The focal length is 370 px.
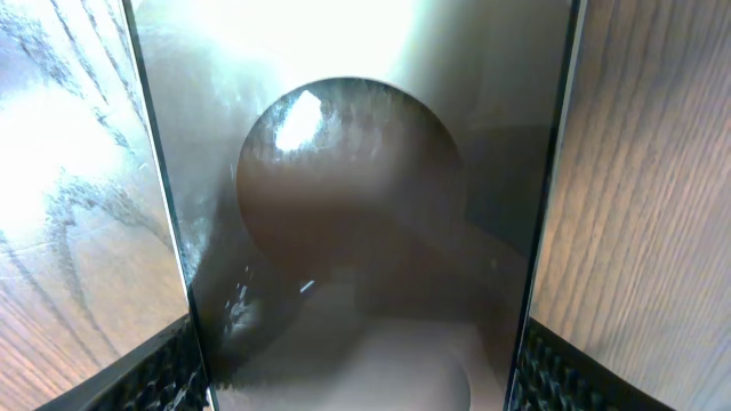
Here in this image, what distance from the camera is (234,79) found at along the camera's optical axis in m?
0.066

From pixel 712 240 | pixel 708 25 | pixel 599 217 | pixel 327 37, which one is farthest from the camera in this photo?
pixel 712 240

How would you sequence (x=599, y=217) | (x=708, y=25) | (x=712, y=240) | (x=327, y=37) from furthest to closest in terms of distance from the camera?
(x=712, y=240), (x=599, y=217), (x=708, y=25), (x=327, y=37)

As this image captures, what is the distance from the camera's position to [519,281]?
0.086 m

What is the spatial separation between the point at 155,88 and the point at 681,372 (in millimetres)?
501

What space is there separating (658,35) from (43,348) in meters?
0.363

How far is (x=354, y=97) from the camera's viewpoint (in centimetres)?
6.8

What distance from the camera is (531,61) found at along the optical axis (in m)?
0.067

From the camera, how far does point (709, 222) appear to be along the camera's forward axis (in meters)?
0.253

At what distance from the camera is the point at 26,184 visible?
0.160 metres

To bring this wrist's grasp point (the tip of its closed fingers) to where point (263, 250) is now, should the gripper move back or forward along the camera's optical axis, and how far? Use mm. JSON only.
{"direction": "back", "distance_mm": 17}

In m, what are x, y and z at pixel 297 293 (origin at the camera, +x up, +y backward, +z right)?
(-0.019, -0.082, -0.016)

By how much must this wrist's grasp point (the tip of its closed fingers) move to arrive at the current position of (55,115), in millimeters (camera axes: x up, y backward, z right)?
(70, -52, -125)

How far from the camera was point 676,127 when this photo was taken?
0.205m

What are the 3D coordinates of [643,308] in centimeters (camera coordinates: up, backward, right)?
(-8.3, -29.5, 22.2)

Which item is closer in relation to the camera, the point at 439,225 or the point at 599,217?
the point at 439,225

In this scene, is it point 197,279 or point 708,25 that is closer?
point 197,279

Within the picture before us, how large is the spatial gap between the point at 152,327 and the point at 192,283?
0.168 meters

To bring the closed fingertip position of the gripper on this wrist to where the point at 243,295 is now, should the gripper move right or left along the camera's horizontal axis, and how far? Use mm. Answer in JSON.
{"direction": "left", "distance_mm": 27}

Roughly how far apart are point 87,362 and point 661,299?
0.410m

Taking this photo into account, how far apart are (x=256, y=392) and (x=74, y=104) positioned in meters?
0.136

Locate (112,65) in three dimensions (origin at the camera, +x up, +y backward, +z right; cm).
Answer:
(5.4, -14.2, -9.9)

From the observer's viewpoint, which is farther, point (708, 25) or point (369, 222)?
point (708, 25)

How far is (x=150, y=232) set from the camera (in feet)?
0.599

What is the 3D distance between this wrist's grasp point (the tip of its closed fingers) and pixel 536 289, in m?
0.202

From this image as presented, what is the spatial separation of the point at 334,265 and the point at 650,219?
0.826 feet

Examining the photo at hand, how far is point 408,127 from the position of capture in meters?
0.071
